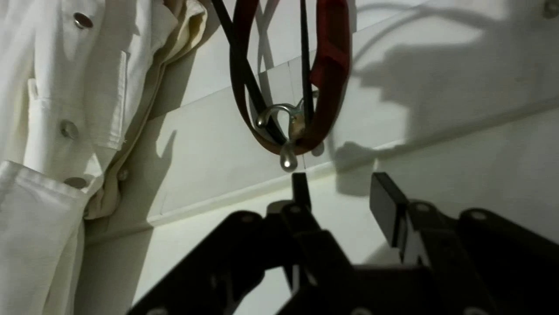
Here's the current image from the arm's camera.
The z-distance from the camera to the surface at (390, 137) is 26 centimetres.
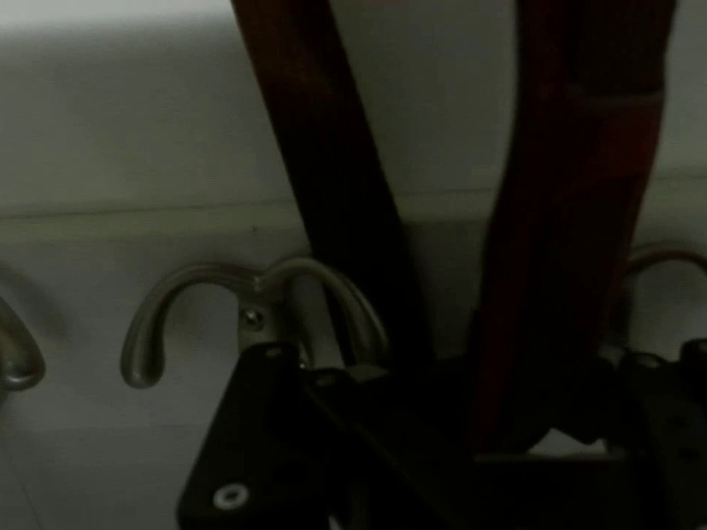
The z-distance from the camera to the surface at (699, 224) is 14 centimetres.
